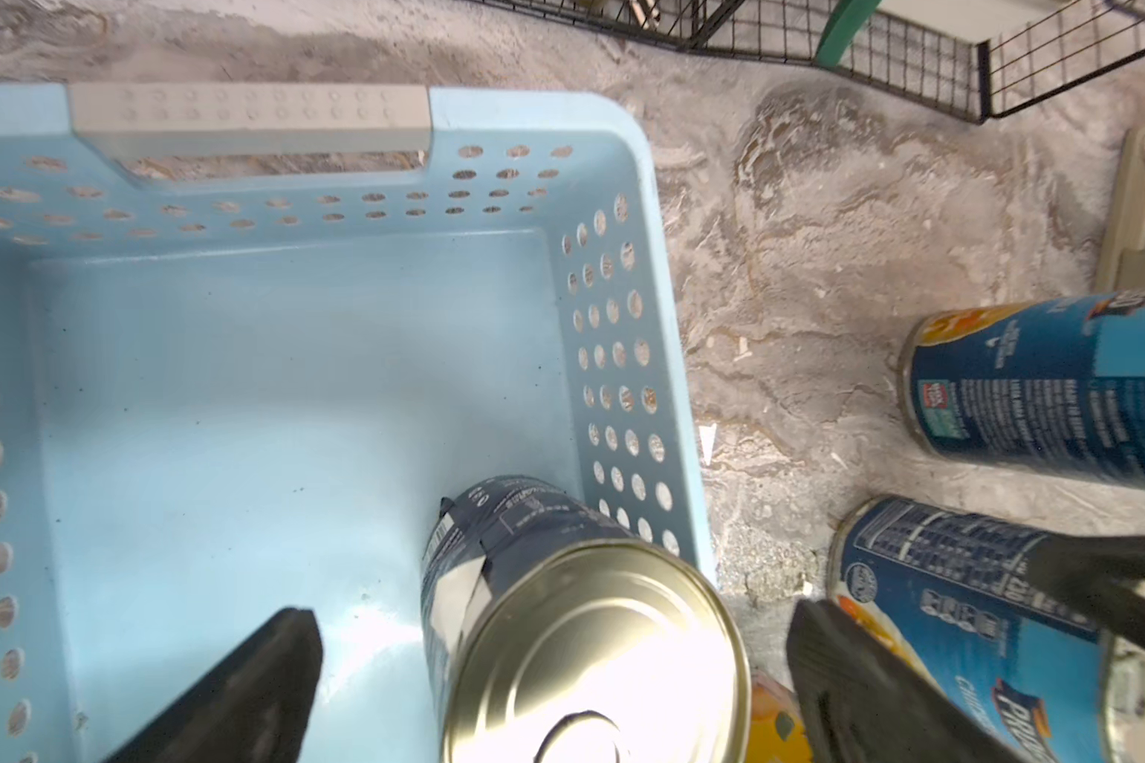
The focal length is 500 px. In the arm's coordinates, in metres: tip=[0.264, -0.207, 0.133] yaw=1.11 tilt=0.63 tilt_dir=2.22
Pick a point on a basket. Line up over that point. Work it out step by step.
Basket: pixel (188, 381)
Going straight down, the gripper lands at: (531, 587)
Error right in the picture ~ -0.101 m
Error up in the picture ~ 0.044 m
Picture right, in the arm's axes = (cos(yaw), sin(yaw)) = (cos(1.11), sin(1.11)) = (0.445, 0.896)
Picture up, in the arm's axes = (-sin(yaw), cos(yaw)) = (-0.896, 0.445)
Move = error right * picture right + error up * picture up = -0.101 * (0.445, 0.896) + 0.044 * (-0.896, 0.445) = (-0.084, -0.071) m
Goal = tip + move = (0.264, -0.207) + (-0.084, -0.071) = (0.180, -0.278) m
Length of the move = sqrt((-0.084)**2 + (-0.071)**2) = 0.110 m
Lined up before the move (within 0.02 m)? 0.110 >= 0.02, so no
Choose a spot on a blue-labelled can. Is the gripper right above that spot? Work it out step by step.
Blue-labelled can: pixel (1079, 700)
Going straight down, the gripper lands at: (531, 587)
Error right in the picture ~ 0.186 m
Error up in the picture ~ -0.056 m
Picture right, in the arm's axes = (cos(yaw), sin(yaw)) = (cos(1.11), sin(1.11)) = (0.445, 0.896)
Picture up, in the arm's axes = (-sin(yaw), cos(yaw)) = (-0.896, 0.445)
Move = error right * picture right + error up * picture up = 0.186 * (0.445, 0.896) + (-0.056) * (-0.896, 0.445) = (0.133, 0.142) m
Goal = tip + move = (0.264, -0.207) + (0.133, 0.142) = (0.397, -0.065) m
Length of the move = sqrt(0.133**2 + 0.142**2) = 0.195 m
Lined up (within 0.02 m)? 0.195 >= 0.02, so no
